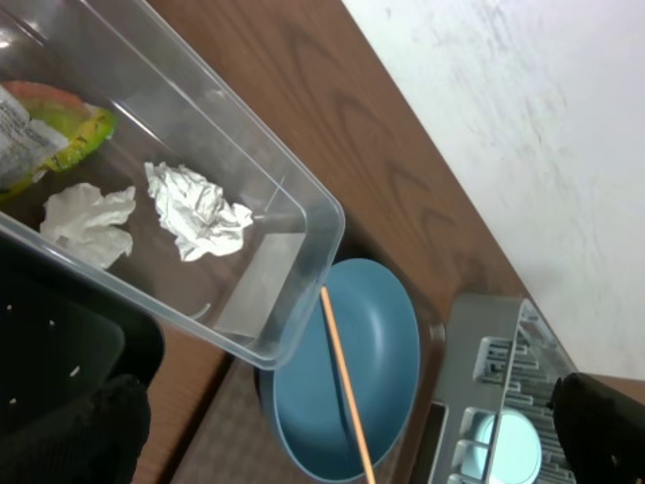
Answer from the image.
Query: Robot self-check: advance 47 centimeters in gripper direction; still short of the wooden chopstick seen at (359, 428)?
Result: Nope
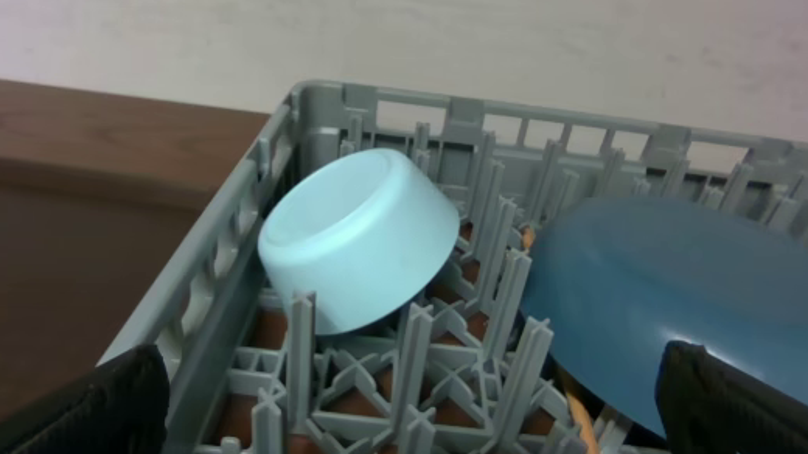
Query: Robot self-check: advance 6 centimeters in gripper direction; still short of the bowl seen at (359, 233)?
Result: Yep
